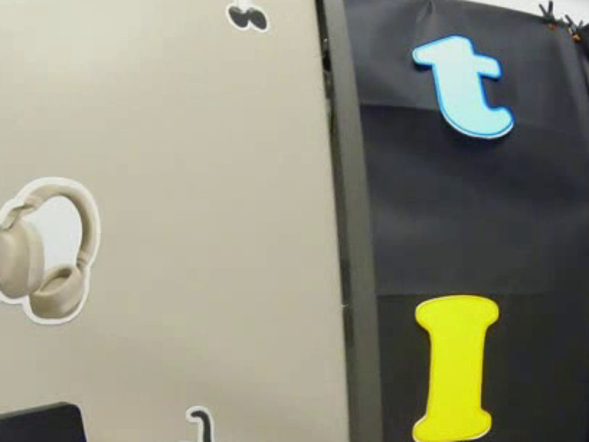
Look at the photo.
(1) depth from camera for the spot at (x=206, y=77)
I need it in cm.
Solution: 23.0 centimeters
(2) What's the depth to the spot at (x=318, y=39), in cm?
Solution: 31.8 centimeters
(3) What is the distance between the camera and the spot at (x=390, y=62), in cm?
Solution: 87.6 centimeters
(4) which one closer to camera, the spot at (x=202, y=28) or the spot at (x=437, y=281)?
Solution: the spot at (x=202, y=28)
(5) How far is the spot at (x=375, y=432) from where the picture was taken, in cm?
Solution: 26.5 centimeters
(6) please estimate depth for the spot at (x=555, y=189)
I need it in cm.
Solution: 82.1 centimeters
